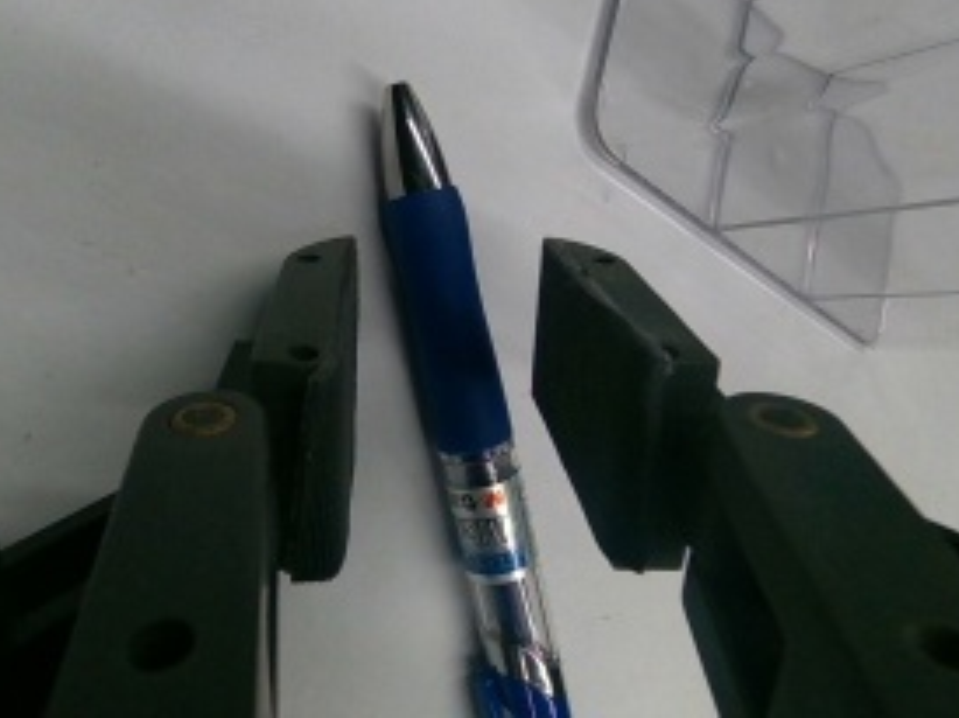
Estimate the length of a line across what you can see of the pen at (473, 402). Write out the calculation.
True size ≈ 1.3 cm
Edge pixels: (422, 412), (505, 396)
Size in pixels = √((505 − 422)² + (412 − 396)²) = 85 px
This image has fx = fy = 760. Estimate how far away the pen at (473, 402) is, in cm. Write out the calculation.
Distance = focal length × true size ÷ size in pixels = 760 × 1.3 ÷ 85 = 11.6 cm
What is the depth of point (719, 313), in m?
0.165
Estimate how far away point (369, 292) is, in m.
0.115
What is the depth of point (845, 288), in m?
0.195
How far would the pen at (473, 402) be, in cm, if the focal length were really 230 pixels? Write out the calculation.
Distance = focal length × true size ÷ size in pixels = 230 × 1.3 ÷ 85 = 3.5 cm
